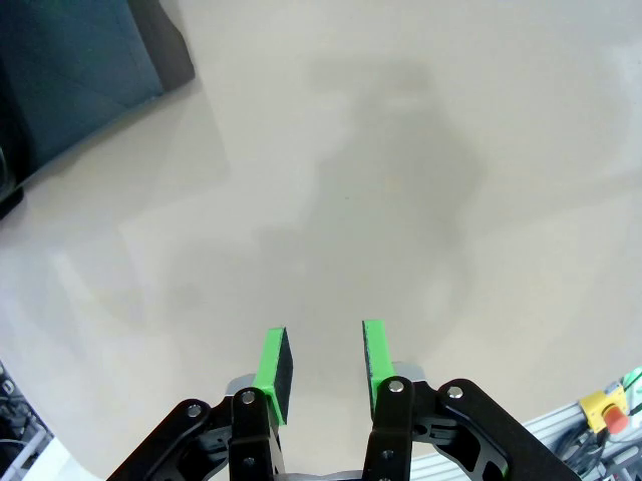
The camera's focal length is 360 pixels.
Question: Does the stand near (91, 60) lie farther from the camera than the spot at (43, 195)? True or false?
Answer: False

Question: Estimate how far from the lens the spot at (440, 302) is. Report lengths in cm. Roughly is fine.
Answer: Close to 28 centimeters.

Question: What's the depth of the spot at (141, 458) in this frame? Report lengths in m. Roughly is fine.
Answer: It's 0.08 meters away.

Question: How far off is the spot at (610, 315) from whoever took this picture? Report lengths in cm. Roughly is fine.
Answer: Maybe 28 centimeters.

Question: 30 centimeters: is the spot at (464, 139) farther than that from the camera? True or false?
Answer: False

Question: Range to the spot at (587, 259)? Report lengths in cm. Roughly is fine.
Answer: Approximately 26 centimeters.

